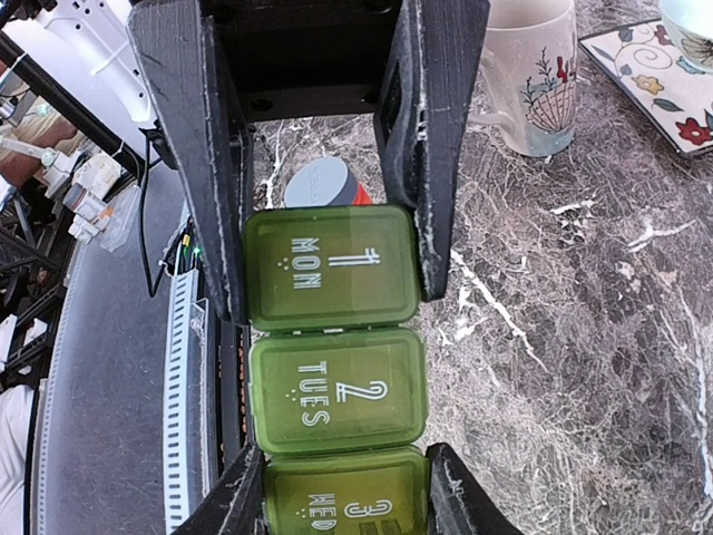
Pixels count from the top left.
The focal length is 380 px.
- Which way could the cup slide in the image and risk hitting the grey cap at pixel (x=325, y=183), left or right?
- Left
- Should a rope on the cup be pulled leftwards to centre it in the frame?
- Yes
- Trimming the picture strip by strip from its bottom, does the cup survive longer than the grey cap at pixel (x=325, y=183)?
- Yes
